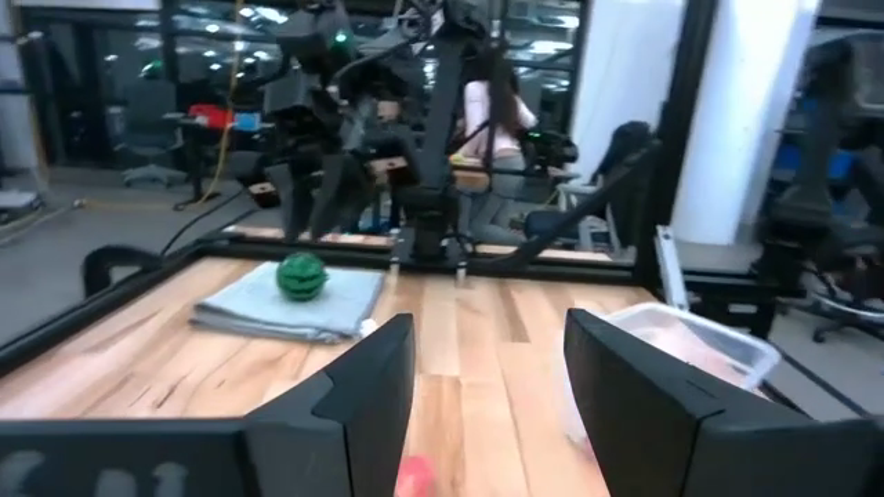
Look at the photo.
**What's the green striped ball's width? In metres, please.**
Probably around 0.061 m.

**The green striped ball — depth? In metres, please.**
Roughly 0.548 m.

